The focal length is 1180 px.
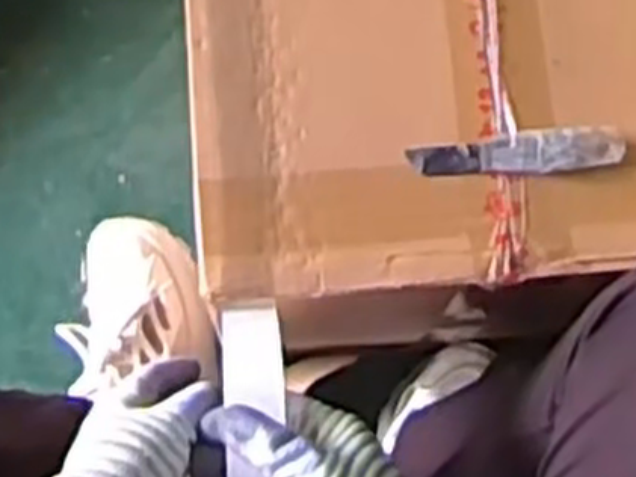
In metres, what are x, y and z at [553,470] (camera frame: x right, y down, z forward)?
(0.127, 0.125, 0.653)

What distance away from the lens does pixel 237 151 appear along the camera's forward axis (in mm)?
696

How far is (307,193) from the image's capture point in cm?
69.1

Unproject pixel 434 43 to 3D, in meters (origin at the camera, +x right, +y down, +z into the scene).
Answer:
(0.071, -0.119, 0.714)

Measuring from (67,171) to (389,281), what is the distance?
1.540 ft

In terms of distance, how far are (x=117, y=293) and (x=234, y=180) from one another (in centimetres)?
28.9

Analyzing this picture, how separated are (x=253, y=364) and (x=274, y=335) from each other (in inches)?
0.83

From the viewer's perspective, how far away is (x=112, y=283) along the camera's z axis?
3.122 ft

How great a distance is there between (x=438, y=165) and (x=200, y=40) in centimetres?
16.2

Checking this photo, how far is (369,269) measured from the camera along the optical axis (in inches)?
27.07

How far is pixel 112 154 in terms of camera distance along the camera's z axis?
106.4 cm

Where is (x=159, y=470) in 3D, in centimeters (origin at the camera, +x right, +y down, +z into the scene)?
(-8.7, 12.6, 65.4)

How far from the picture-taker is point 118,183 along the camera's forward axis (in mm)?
1057

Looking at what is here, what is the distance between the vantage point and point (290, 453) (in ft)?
2.04

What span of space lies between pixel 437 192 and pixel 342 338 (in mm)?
238

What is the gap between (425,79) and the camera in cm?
71.0

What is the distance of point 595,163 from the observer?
69.6 centimetres
